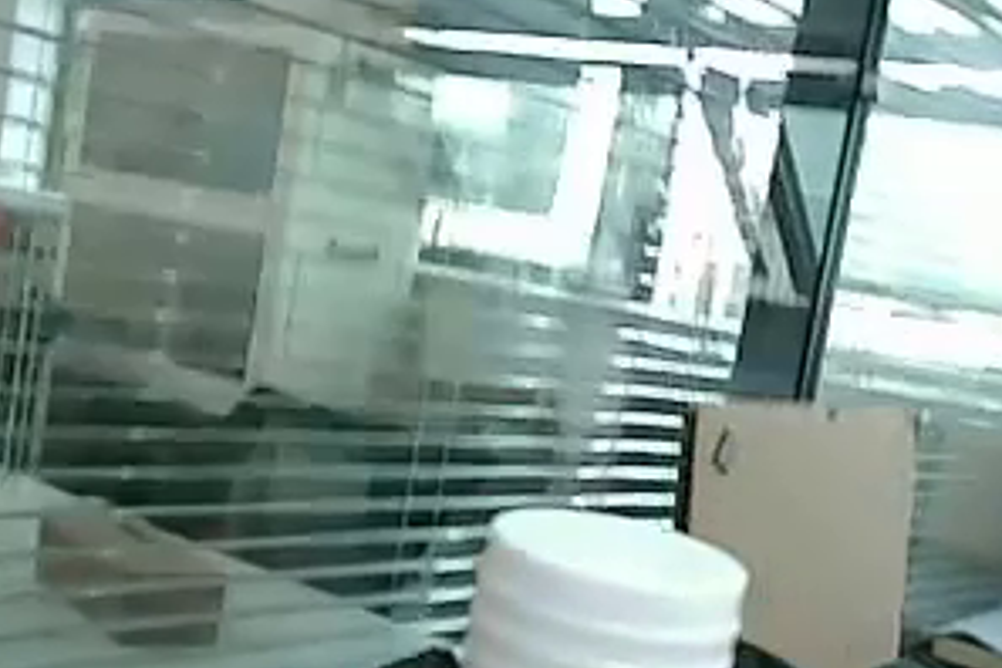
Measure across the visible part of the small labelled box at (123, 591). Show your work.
Actual span ~ 6.1 cm
Endpoints: (106, 628), (153, 528)
Apparent span = sqrt((153 - 106)**2 + (628 - 528)**2) = 110 px
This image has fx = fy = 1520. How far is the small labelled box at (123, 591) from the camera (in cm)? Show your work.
Distance from the camera = focal length * actual span / apparent span = 1520 * 6.1 / 110 = 84.3 cm
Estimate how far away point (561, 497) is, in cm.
110.2
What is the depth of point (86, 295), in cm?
79.0
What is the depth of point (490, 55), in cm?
96.1
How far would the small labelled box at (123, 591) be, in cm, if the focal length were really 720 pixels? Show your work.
Distance from the camera = focal length * actual span / apparent span = 720 * 6.1 / 110 = 39.9 cm
